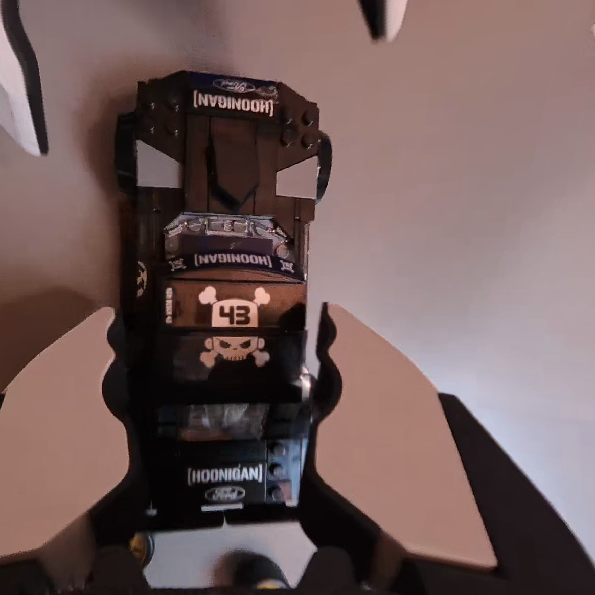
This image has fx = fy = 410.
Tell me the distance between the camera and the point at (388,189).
198 millimeters.
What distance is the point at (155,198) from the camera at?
137 millimeters.
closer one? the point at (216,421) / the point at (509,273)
The point at (216,421).
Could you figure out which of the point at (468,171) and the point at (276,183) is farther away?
The point at (468,171).
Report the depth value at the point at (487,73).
215 millimeters.
